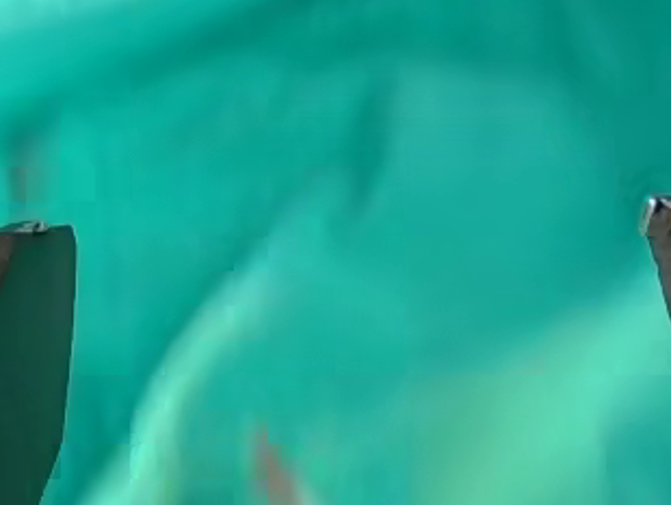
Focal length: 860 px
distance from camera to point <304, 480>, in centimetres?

16.2 centimetres.

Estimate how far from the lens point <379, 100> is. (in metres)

0.225 metres.

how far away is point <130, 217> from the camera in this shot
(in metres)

0.204 metres.

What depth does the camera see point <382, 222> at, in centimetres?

20.7 centimetres.

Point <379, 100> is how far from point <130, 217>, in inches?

2.8 inches.

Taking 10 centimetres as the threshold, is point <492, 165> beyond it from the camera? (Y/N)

Y.

